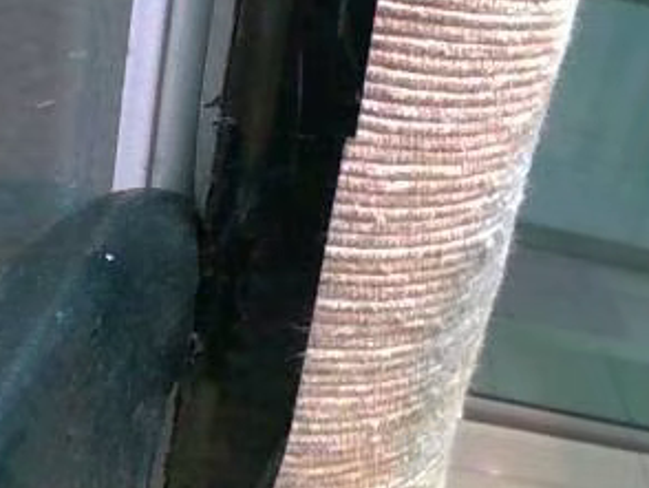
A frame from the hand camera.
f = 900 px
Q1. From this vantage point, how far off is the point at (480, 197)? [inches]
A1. Approximately 4 inches.

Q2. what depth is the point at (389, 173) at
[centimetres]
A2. Approximately 10 centimetres.

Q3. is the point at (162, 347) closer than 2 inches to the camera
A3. Nope.

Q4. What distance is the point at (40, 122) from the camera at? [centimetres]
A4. Approximately 10 centimetres.

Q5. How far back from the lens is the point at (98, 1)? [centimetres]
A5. Approximately 9 centimetres.

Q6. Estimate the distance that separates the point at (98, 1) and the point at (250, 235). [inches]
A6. Approximately 1 inch.

